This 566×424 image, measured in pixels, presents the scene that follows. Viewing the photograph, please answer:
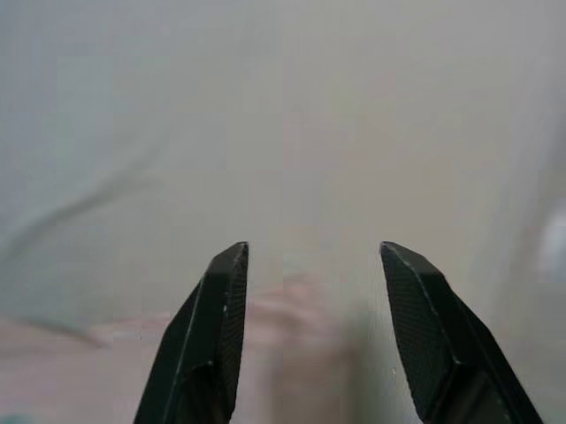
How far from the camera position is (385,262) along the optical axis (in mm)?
109

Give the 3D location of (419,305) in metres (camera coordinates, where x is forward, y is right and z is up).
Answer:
(0.081, 0.031, -0.022)

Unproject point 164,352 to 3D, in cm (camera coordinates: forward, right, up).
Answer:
(7.1, -2.3, -2.9)

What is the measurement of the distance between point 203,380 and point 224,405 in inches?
0.50

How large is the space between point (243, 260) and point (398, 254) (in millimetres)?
46

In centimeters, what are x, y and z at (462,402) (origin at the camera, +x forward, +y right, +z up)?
(7.0, 3.5, -3.8)

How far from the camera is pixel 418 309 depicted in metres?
0.081

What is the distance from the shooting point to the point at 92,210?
361mm

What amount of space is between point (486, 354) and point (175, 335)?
0.200 feet

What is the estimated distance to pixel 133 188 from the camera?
34.6 centimetres

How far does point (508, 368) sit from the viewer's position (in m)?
0.067

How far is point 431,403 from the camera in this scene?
0.245 ft

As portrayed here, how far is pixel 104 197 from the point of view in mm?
357

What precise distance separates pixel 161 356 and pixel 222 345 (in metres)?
0.012

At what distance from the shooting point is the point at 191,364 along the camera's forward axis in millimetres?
65

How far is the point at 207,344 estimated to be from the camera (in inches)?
2.71
